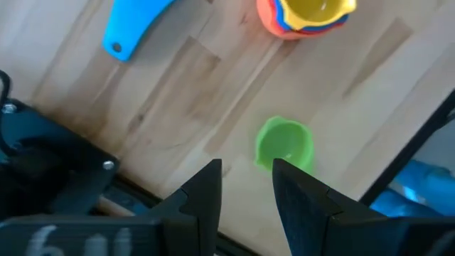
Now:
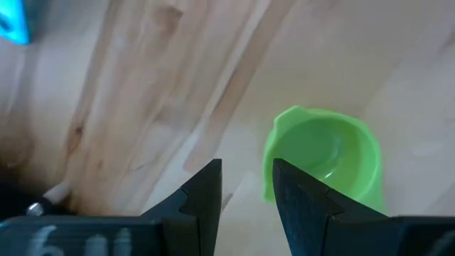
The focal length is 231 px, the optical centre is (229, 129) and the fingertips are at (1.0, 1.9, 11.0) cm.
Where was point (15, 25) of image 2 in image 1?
[123, 49]
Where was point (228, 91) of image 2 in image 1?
[238, 105]
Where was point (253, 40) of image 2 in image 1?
[257, 79]
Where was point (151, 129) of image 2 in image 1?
[188, 123]
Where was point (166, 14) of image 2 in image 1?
[212, 59]
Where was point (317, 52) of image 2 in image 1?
[288, 89]
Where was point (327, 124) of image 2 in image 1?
[290, 127]
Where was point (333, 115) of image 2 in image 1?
[294, 121]
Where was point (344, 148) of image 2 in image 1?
[297, 142]
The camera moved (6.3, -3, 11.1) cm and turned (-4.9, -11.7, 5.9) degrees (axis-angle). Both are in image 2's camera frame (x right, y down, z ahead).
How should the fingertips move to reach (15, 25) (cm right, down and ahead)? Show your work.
Same point in image 1: (123, 49)
Lens distortion: small
Without the rotation = (123, 49) rotated by (4.9, 11.7, -5.9) degrees = (165, 42)
Shift in x = 165 - 15 = 150 px
Pixels from centre = 165 - 229 = -64 px
Depth = (focal length × move right - pixels from centre × move ahead) / shift = (231 × 6.3 - (-64) × 11.1) / 150 = (1455.3 - (-710.4)) / 150 = 2165.7 / 150 = 14.4 cm
Right of the camera ≈ -13.5 cm
Down from the camera ≈ -6.6 cm
Offset = (right, down, depth) - fingertips = (-13.5, -6.6, 14.4) - (1.0, 1.9, 11.0) = (-14.5, -8.5, 3.4) cm
Would the fingertips close on that exact spot? no
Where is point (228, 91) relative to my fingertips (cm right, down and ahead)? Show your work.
Same point in image 1: (238, 105)
Lens distortion: small
Without the rotation = (238, 105) rotated by (4.9, 11.7, -5.9) degrees = (283, 80)
Shift in x = 283 - 228 = 55 px
Pixels from centre = 283 - 229 = 54 px
Depth = (focal length × move right - pixels from centre × move ahead) / shift = (231 × 6.3 - 54 × 11.1) / 55 = (1455.3 - 599.4) / 55 = 855.9 / 55 = 15.6 cm
Right of the camera = (x - centre x) × depth / focal length = (228 - 229) × 15.6 / 231 = -0.1 cm
Down from the camera = (y - centre y) × depth / focal length = (91 - 129) × 15.6 / 231 = -2.6 cm
Offset = (right, down, depth) - fingertips = (-0.1, -2.6, 15.6) - (1.0, 1.9, 11.0) = (-1.1, -4.5, 4.6) cm
Would the fingertips close on that exact spot? no
